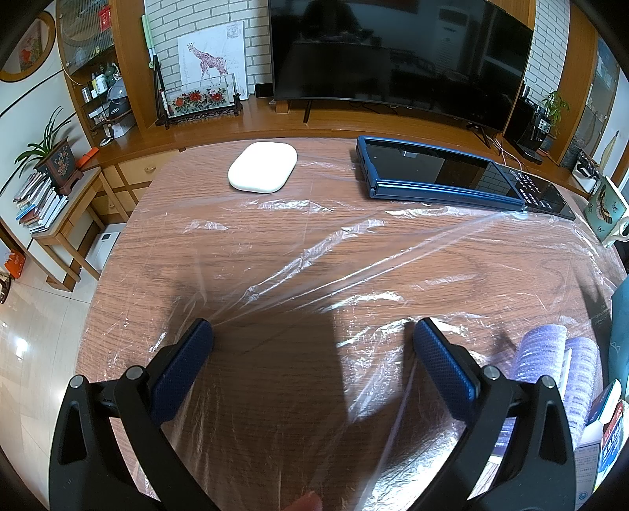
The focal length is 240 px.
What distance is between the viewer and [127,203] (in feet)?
3.738

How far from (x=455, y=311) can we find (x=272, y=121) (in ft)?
3.409

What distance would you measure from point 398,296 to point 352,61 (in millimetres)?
1033

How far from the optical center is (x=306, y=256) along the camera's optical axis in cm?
13.8

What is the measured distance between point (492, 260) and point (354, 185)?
4.65 inches

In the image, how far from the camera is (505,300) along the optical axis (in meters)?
0.119

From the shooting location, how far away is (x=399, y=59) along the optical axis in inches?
27.97

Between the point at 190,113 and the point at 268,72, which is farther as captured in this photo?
the point at 268,72

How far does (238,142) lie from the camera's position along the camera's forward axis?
21.9 centimetres

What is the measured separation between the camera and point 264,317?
0.384 feet

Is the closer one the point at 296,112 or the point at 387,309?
the point at 387,309

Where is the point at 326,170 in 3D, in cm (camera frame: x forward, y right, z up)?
(18.5, 1.1, 6.9)

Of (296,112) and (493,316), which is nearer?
(493,316)

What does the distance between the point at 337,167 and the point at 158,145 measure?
1.110 metres

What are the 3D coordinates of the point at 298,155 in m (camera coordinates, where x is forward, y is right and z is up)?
(0.199, -0.012, 0.088)

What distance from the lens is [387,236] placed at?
5.77 inches

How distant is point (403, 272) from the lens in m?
0.132
